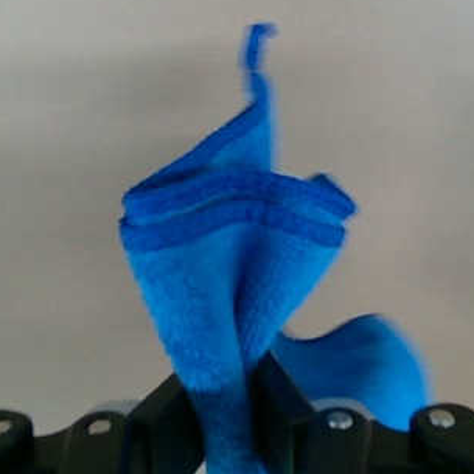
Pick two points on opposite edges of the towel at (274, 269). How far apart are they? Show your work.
Physical span ≈ 4.3 cm
Edge pixels: (154, 320), (340, 243)
Span in the image = √((340 − 154)² + (320 − 243)²) = 201 px
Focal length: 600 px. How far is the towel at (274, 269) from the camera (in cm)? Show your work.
Depth = focal length × physical span ÷ span in the image = 600 × 4.3 ÷ 201 = 12.8 cm
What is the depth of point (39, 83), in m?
0.425
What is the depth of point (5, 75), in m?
0.428
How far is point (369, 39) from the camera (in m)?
0.385
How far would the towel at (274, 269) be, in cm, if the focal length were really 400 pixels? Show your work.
Depth = focal length × physical span ÷ span in the image = 400 × 4.3 ÷ 201 = 8.6 cm
